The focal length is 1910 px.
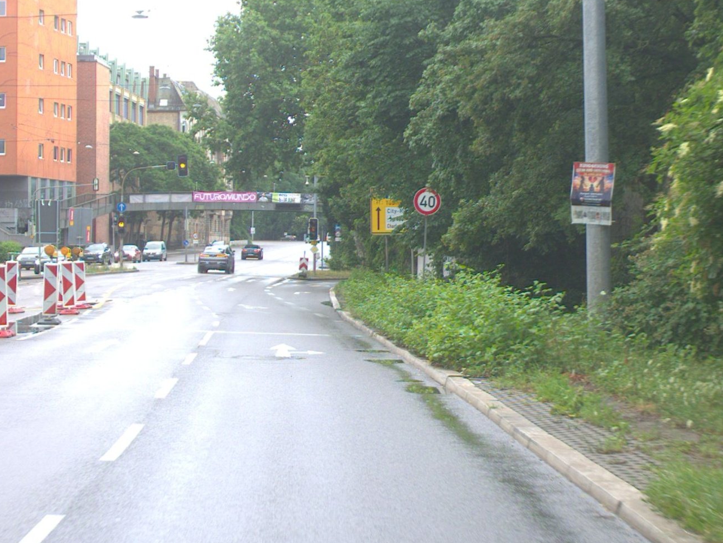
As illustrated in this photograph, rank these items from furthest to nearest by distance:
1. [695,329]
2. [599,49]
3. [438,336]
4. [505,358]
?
[599,49] > [438,336] > [695,329] > [505,358]

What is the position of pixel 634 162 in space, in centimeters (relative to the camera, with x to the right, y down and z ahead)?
(435, -173, 3045)

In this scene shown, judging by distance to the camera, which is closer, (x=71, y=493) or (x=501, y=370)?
(x=71, y=493)

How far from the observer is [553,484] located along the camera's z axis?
1275 centimetres

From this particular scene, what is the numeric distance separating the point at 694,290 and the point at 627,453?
10152 millimetres

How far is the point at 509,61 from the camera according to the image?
2979cm

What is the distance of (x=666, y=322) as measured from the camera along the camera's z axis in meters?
24.3

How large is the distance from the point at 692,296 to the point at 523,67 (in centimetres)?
673

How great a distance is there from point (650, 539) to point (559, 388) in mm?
9063

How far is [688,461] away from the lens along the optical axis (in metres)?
13.0

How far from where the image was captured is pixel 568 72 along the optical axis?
36.2 m

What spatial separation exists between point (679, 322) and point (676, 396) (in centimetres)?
512

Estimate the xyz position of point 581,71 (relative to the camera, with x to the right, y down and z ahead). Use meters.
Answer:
(4.12, -3.71, 35.92)

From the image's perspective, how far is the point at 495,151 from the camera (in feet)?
106

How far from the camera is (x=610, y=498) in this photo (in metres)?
12.0

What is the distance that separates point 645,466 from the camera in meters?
13.3

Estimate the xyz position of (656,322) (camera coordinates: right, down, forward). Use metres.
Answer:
(3.74, 0.64, 24.26)

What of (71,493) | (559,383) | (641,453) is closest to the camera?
(71,493)

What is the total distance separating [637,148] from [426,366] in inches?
268

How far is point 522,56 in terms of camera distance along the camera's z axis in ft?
98.0

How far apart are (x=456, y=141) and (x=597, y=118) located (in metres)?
8.77

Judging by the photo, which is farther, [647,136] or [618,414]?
[647,136]

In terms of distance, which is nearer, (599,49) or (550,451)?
(550,451)
